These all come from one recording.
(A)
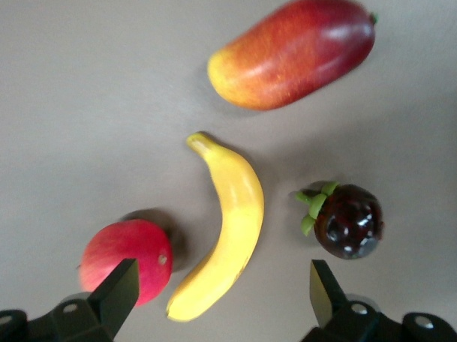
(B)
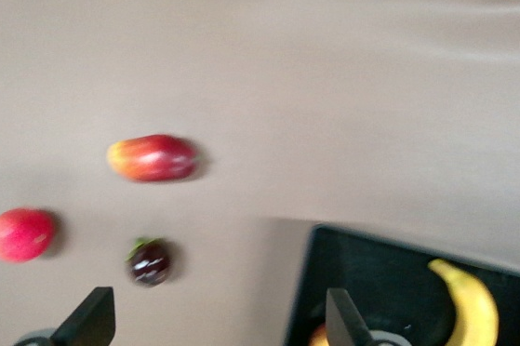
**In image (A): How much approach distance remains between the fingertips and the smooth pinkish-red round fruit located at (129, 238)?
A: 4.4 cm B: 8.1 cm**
B

